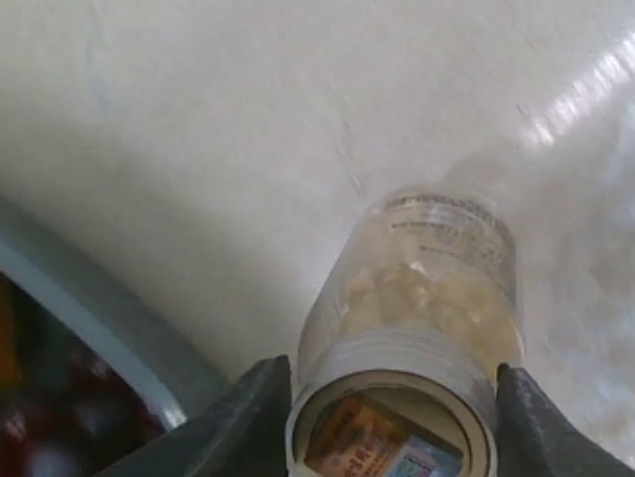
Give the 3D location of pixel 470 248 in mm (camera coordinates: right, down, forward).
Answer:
(35, 2, 173)

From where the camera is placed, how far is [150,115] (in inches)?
11.41

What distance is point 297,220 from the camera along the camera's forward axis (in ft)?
0.902

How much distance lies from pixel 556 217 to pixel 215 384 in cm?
13.0

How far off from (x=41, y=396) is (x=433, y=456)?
0.155m

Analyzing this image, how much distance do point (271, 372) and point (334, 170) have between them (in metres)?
0.145

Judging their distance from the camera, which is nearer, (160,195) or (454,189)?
(454,189)

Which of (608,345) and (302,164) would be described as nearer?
(608,345)

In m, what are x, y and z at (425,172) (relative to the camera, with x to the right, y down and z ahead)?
(0.037, -0.023, 0.258)

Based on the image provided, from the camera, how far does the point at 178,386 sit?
23.3 cm

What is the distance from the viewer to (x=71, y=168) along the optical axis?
30.3 cm

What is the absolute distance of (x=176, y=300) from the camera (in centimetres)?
29.4

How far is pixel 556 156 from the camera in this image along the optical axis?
24.2 centimetres

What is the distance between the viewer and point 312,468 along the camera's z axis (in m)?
0.145

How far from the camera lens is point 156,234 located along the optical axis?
0.294 metres

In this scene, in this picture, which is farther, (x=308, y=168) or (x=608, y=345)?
(x=308, y=168)

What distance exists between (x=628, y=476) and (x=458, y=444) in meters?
0.053

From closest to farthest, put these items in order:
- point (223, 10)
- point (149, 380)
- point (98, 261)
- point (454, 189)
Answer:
1. point (149, 380)
2. point (454, 189)
3. point (223, 10)
4. point (98, 261)

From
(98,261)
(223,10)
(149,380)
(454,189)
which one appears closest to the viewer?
(149,380)

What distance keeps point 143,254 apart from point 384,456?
0.177 metres

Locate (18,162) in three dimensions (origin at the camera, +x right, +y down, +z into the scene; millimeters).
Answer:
(-113, -29, 310)

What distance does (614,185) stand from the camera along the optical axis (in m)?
0.237

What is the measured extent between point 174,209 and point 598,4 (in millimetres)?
165
